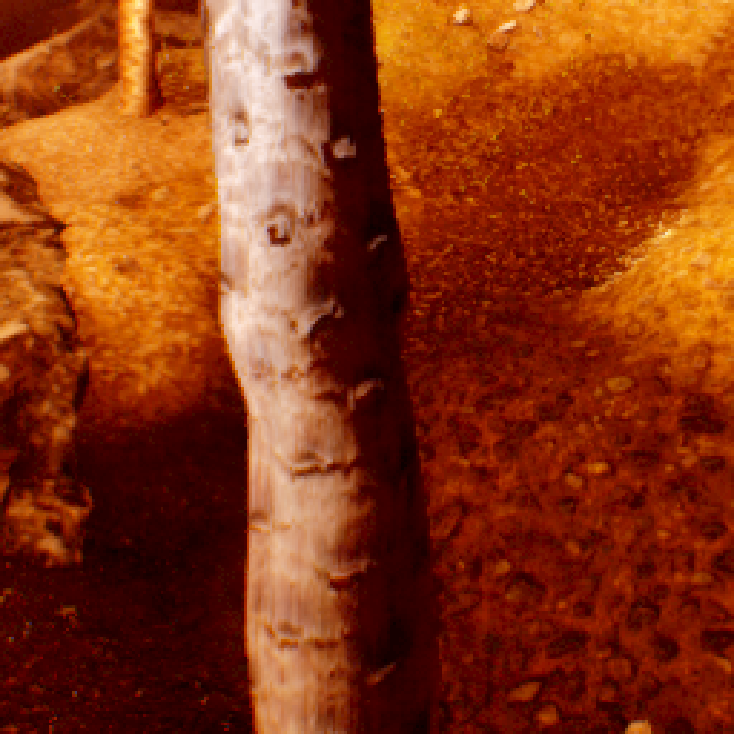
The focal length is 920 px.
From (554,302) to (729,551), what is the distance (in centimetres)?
493

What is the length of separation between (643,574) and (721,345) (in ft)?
11.1

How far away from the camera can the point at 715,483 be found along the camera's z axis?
324 inches

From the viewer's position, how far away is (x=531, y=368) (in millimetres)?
10546

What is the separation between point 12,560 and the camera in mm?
8236

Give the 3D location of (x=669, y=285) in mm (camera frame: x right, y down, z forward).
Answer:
(3748, -991, 10931)

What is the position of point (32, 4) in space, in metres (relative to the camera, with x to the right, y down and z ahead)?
(-5.39, -6.08, 15.87)

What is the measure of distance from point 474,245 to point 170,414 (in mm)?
4427

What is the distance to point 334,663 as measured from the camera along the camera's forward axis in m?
1.92

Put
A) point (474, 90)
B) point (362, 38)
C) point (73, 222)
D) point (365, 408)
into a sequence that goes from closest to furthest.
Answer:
1. point (362, 38)
2. point (365, 408)
3. point (73, 222)
4. point (474, 90)

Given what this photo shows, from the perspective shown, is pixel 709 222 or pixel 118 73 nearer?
pixel 709 222

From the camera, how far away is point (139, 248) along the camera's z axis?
11446mm

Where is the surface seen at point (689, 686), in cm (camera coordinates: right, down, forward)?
(230, 221, 663)

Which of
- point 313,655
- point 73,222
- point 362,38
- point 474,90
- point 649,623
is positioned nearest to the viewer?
point 362,38

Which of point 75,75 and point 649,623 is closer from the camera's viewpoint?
point 649,623

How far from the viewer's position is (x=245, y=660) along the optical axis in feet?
26.1

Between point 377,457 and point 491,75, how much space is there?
12.9 metres

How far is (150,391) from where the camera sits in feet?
33.6

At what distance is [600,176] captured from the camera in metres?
13.0

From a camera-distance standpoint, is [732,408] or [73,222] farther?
[73,222]

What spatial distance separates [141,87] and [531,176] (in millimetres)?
5383

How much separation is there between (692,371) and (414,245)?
4137 mm

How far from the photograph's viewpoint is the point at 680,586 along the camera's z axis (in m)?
7.36
